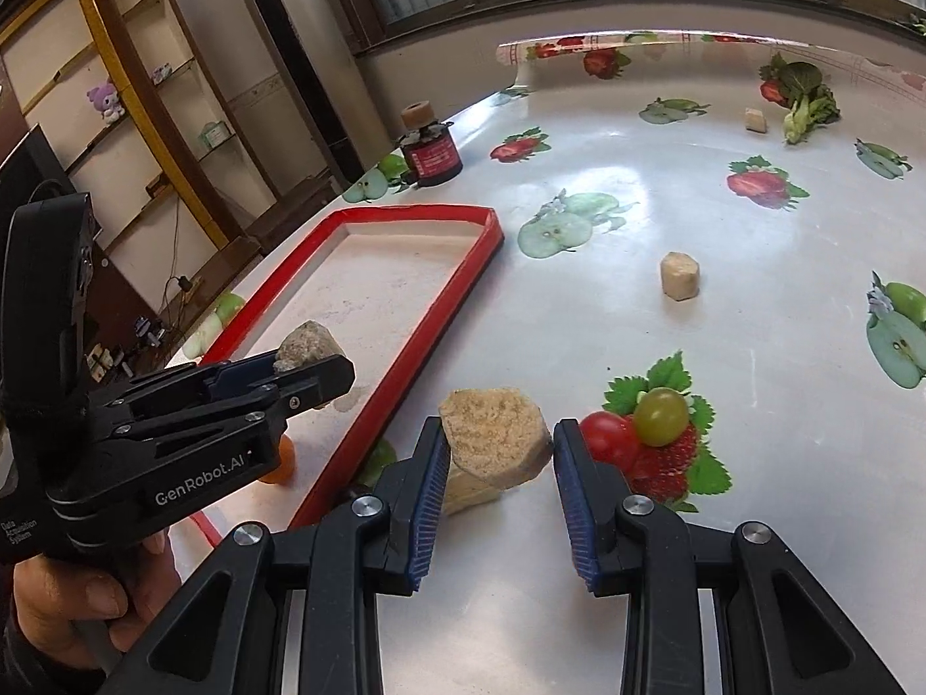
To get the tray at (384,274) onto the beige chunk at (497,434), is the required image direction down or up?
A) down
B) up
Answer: A) down
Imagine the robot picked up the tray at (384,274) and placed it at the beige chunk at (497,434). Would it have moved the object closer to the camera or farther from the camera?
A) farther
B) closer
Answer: B) closer
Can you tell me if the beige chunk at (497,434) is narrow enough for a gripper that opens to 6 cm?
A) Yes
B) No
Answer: A) Yes
